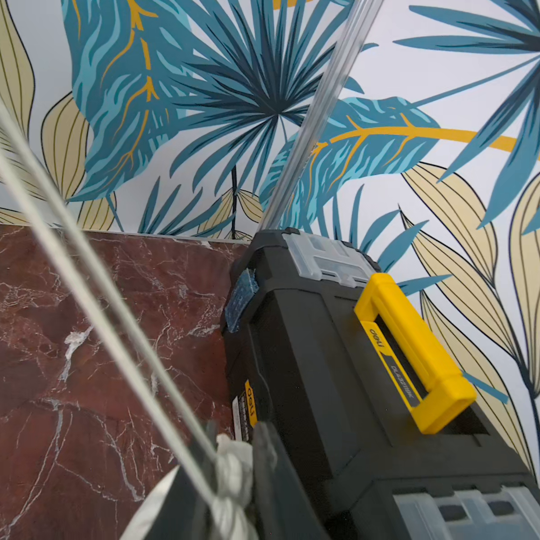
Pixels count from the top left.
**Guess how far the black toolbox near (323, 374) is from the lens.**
25.1cm.

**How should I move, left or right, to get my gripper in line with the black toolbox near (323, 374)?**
Right.

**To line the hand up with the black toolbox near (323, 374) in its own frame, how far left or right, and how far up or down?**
Right by 7.3cm, then down by 9.9cm.

